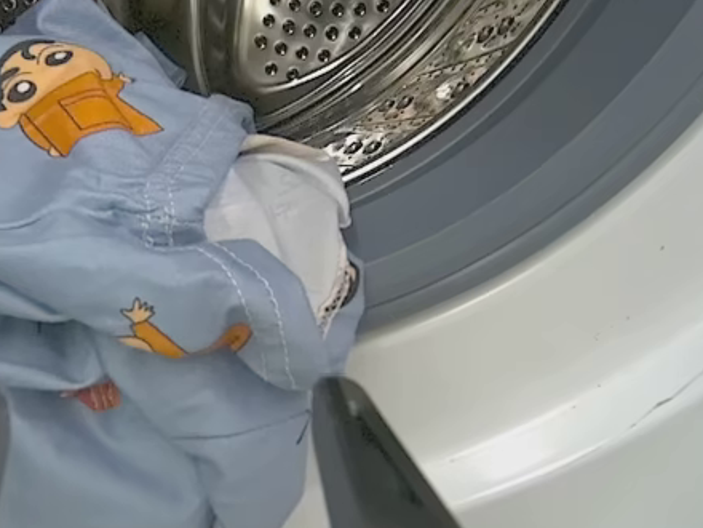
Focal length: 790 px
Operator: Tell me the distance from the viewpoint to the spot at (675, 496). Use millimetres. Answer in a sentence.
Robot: The spot at (675, 496) has a depth from the camera of 319 mm.
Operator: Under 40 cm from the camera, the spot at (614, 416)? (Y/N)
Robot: Y
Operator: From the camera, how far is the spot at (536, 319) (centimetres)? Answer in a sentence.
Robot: The spot at (536, 319) appears at a camera distance of 28.1 cm.
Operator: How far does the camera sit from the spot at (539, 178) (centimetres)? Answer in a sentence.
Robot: The depth of the spot at (539, 178) is 24.9 cm.
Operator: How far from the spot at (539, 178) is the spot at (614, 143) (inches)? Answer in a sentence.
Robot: The vector from the spot at (614, 143) to the spot at (539, 178) has a length of 0.9 in.
